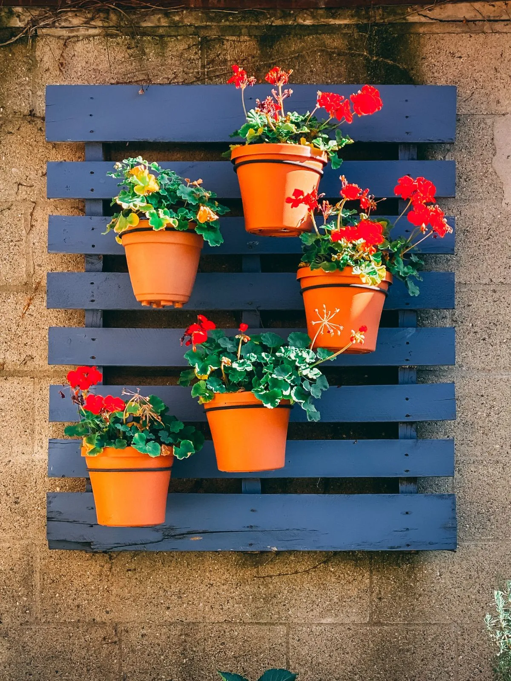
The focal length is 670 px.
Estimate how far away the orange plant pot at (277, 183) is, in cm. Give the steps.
Opposite edges: (230, 160), (327, 160)
Physical size ≈ 30.5 cm
Size in pixels = 327 − 230 = 97 px
Distance from the camera = focal length × physical size / size in pixels = 670 × 30.5 / 97 = 210.7 cm
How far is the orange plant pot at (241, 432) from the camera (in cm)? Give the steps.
Opposite edges: (203, 408), (290, 408)
Physical size ≈ 26.7 cm
Size in pixels = 290 − 203 = 87 px
Distance from the camera = focal length × physical size / size in pixels = 670 × 26.7 / 87 = 205.6 cm
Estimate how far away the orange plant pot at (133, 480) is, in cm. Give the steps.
Opposite edges: (82, 456), (173, 456)
Physical size ≈ 28.7 cm
Size in pixels = 173 − 82 = 91 px
Distance from the camera = focal length × physical size / size in pixels = 670 × 28.7 / 91 = 211.3 cm
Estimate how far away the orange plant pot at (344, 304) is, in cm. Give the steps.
Opposite edges: (296, 278), (392, 278)
Physical size ≈ 29.7 cm
Size in pixels = 392 − 296 = 96 px
Distance from the camera = focal length × physical size / size in pixels = 670 × 29.7 / 96 = 207.3 cm
